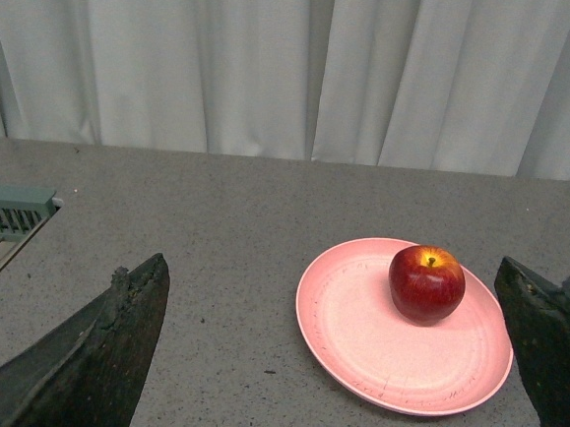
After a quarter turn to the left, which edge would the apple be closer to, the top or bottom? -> Top.
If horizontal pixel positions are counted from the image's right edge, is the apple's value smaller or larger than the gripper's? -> Smaller.
